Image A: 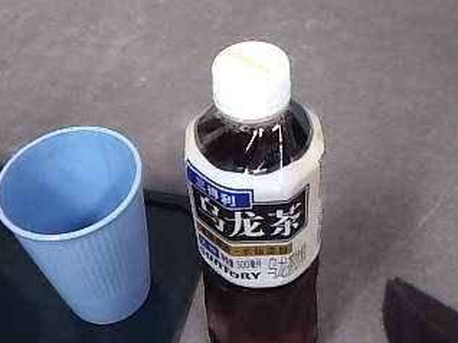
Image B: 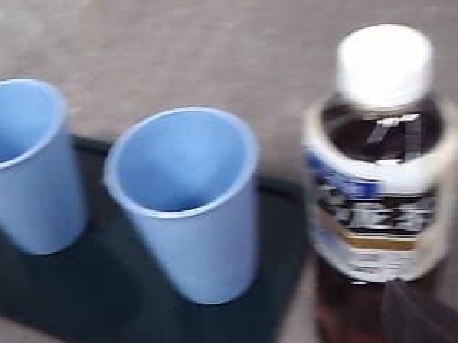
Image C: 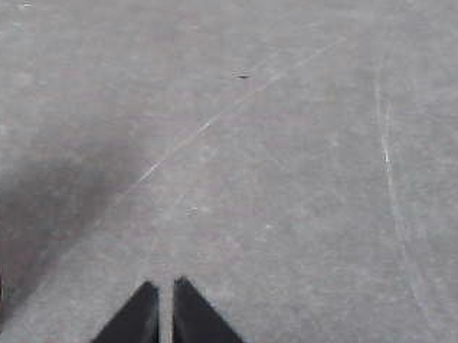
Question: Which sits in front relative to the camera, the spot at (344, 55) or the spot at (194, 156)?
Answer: The spot at (194, 156)

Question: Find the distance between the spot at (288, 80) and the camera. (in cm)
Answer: Around 46.1 cm

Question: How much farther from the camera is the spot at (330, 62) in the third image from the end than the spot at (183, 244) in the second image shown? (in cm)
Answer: 22.0 cm

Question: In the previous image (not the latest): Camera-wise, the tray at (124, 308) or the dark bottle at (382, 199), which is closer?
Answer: The dark bottle

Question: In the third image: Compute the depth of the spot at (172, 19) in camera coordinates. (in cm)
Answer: Around 52.2 cm

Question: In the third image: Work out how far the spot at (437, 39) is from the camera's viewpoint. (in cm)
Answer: Around 55.7 cm

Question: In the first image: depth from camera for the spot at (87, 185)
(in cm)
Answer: Around 39.8 cm

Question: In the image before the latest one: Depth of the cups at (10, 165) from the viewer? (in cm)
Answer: Around 37.1 cm

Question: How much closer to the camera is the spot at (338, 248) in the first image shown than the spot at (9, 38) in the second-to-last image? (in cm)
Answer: 20.1 cm

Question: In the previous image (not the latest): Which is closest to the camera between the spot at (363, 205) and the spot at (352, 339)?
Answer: The spot at (363, 205)

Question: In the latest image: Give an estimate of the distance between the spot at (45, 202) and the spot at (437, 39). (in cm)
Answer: Around 37.7 cm

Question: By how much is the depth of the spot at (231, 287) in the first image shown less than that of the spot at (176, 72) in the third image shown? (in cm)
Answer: 12.5 cm

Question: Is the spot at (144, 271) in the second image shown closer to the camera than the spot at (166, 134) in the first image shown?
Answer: Yes

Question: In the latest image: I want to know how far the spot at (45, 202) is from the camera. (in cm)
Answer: Around 31.8 cm

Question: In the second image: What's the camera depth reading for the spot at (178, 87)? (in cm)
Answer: Around 56.6 cm

